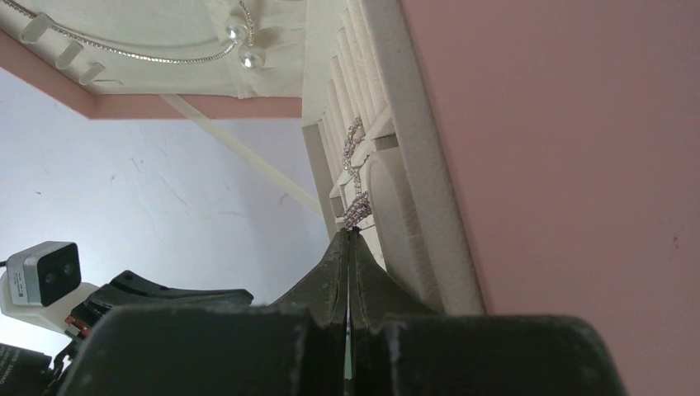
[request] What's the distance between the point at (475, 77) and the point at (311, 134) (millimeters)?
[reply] 229 mm
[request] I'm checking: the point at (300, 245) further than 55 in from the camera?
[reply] no
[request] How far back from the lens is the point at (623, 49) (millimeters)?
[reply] 78 mm
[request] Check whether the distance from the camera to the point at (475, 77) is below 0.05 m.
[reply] no
